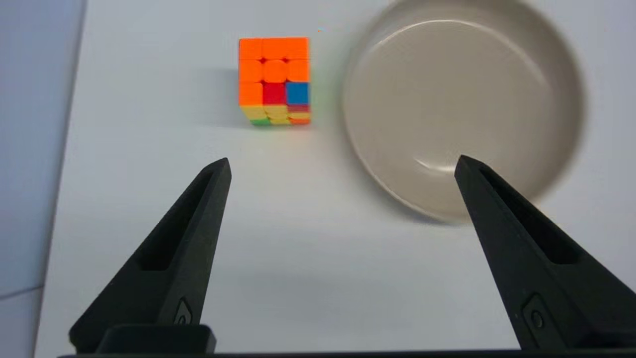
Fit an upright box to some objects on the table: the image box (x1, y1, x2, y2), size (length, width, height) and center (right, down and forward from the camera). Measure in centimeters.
rubik's cube: [239, 37, 311, 125], [6.0, 5.5, 5.7], [-3.5, -7.9, 28.1] cm

